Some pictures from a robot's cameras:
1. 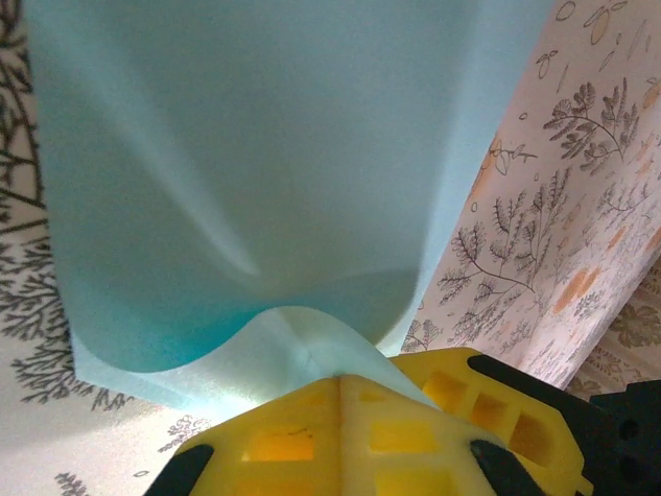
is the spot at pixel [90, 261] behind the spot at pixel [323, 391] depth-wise No.
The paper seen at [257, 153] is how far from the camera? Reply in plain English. 7 centimeters, roughly.
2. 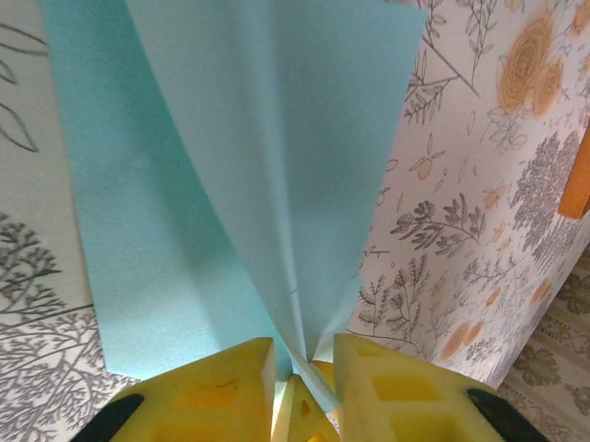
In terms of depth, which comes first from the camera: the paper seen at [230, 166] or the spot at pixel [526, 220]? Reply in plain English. It's the paper seen at [230, 166].
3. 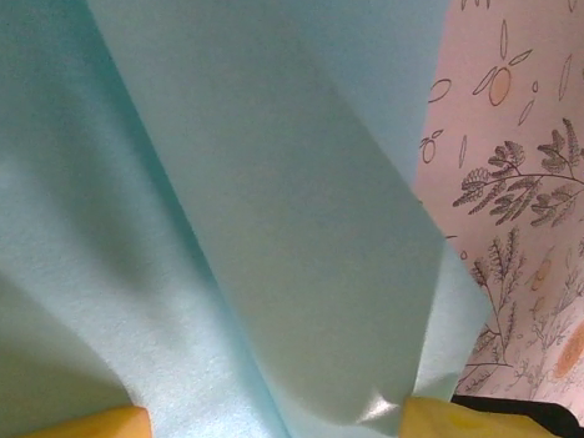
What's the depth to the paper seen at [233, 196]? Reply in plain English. The paper seen at [233, 196] sits about 8 centimeters away.
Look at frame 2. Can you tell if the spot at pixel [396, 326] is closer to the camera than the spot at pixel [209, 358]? No.
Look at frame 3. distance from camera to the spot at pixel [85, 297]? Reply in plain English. The depth is 7 centimeters.
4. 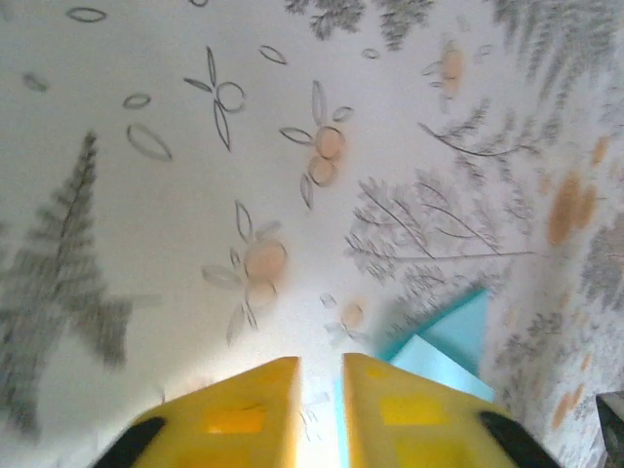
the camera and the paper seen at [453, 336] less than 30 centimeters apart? Yes.
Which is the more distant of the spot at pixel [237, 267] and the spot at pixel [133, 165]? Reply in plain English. The spot at pixel [237, 267] is the farther one.
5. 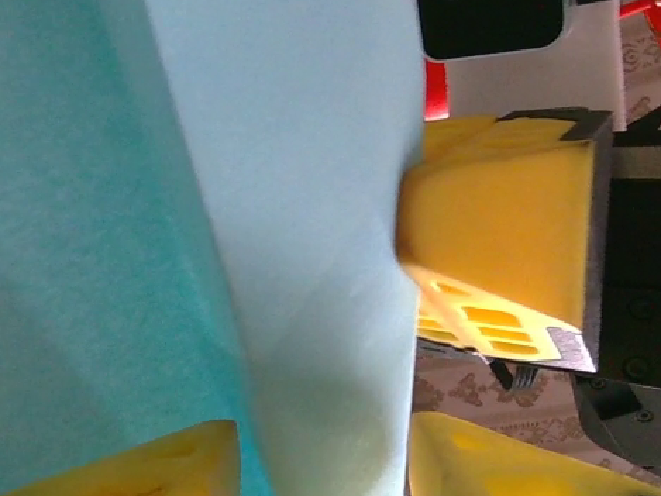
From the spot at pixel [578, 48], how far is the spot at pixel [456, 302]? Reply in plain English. 10 centimeters
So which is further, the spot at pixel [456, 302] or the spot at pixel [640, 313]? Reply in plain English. It would be the spot at pixel [640, 313].
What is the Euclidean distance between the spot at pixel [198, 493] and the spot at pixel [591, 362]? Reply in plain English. That's roughly 8 centimeters.
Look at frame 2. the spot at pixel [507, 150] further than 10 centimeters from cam Yes.
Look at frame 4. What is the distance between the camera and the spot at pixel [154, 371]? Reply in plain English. Approximately 9 centimeters.
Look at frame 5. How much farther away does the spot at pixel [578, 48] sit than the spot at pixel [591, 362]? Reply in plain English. Around 5 centimeters, I think.
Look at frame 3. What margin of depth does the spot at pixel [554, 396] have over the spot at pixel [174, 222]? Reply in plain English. About 21 centimeters.
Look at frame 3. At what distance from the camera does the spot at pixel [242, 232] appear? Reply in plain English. 8 centimeters or so.
